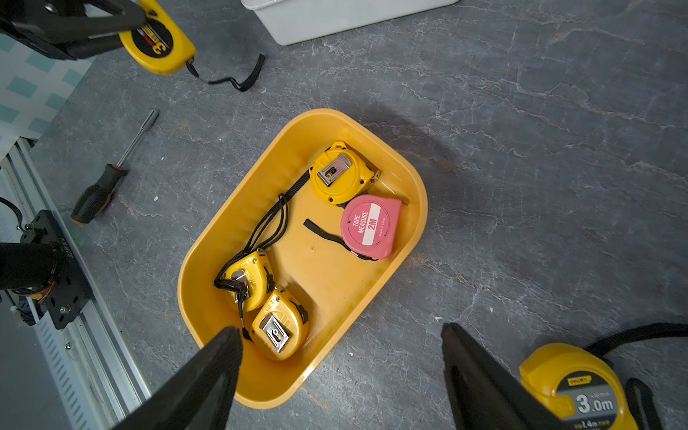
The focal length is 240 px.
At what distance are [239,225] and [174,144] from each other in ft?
0.675

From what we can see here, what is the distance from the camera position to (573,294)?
210mm

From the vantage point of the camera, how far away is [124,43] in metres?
0.237

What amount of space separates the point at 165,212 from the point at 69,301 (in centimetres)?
19.6

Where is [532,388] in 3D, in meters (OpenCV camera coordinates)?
(0.147, 0.128, 0.183)

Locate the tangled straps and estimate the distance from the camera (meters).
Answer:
[268, 223], 0.297 meters

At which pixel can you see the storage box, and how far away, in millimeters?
(416, 194), 200 millimeters

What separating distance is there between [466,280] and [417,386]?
4.13 inches

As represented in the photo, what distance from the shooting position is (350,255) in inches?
10.43

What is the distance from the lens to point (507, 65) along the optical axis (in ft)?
0.848

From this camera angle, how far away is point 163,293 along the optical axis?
0.327 m

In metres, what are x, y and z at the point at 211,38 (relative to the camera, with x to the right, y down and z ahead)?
(-0.208, -0.258, 0.392)

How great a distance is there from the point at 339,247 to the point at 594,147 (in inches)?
10.21

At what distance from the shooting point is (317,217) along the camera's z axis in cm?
28.3

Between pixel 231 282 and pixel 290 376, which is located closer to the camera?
pixel 290 376

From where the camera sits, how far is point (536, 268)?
0.722 feet

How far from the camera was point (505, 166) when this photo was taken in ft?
0.793

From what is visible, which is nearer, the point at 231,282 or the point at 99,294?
the point at 231,282

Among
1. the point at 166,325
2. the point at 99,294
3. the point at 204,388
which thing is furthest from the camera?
the point at 99,294
